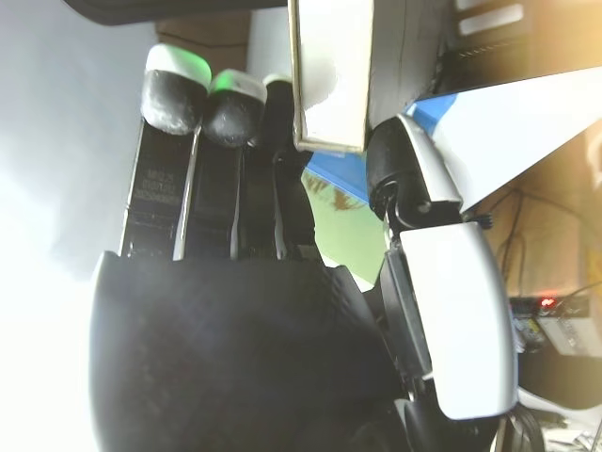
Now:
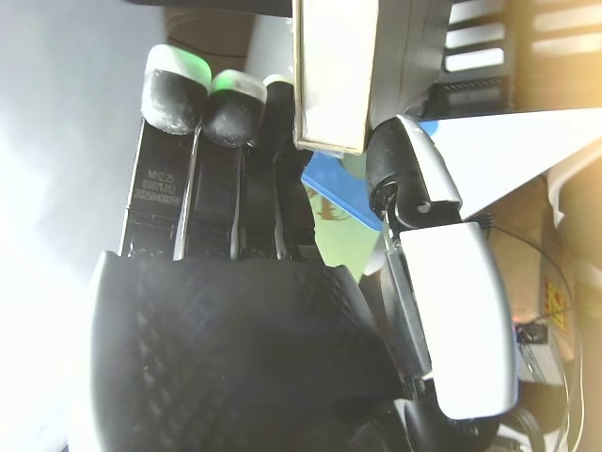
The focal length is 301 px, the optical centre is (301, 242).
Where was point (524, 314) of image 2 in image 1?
[563, 287]
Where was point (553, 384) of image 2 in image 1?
[597, 357]
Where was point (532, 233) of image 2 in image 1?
[570, 198]
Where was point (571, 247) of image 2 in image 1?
out of view
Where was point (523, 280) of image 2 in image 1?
[560, 250]
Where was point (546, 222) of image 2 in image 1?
[584, 186]
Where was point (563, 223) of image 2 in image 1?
out of view
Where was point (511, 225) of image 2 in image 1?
[545, 192]
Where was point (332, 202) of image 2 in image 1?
[346, 192]
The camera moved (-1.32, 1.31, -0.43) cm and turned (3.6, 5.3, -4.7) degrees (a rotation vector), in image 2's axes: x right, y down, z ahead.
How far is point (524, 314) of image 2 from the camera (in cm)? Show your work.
In image 1: (563, 287)
Lens distortion: too large to triangulate
Estimated depth ~ 60.1 cm
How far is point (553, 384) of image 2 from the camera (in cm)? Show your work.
In image 1: (597, 357)
Lens distortion: too large to triangulate
Estimated depth ~ 63.5 cm
